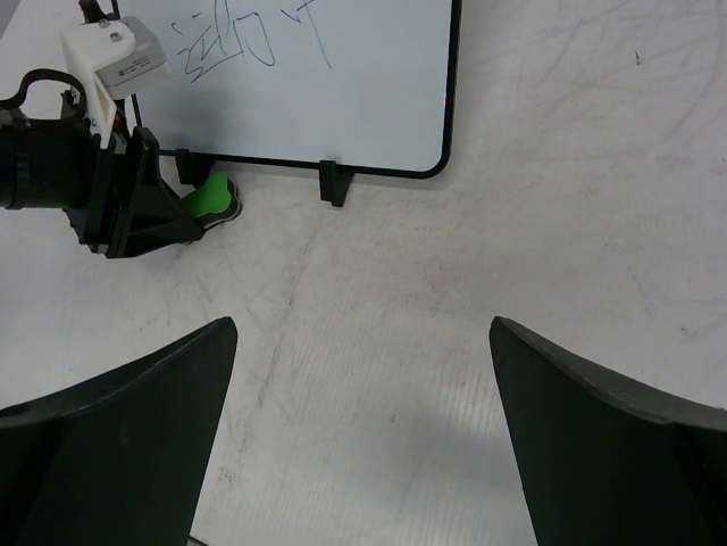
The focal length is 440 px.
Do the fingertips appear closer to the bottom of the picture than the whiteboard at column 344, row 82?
yes
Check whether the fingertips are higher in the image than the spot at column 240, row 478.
yes
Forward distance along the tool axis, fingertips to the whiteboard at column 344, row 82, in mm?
225
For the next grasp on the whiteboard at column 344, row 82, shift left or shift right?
left
